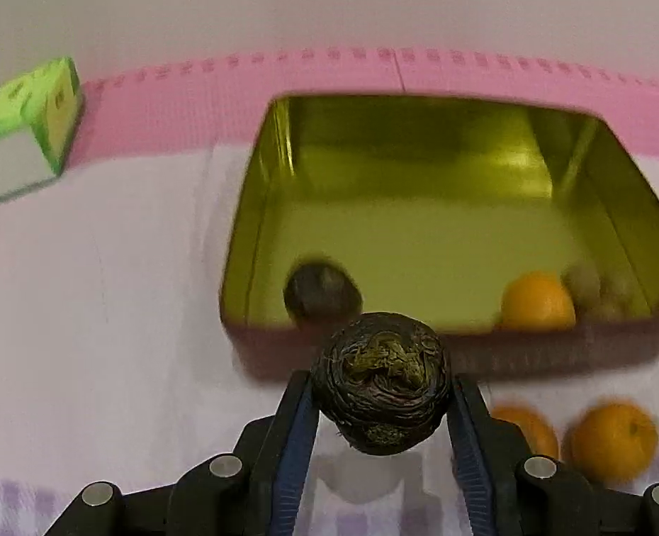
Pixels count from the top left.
(1) Determine whether the point at column 207, row 191 or the point at column 392, row 357 is closer to the camera. Reply in plain English.
Solution: I'd say the point at column 392, row 357.
(2) closest to cam between the point at column 555, row 464 and the point at column 145, row 271? Reply in plain English.
Solution: The point at column 555, row 464 is nearer the lens.
(3) How far into the scene is the point at column 383, row 512, counting from the camera? Reply in plain English.
Solution: Around 164 millimetres.
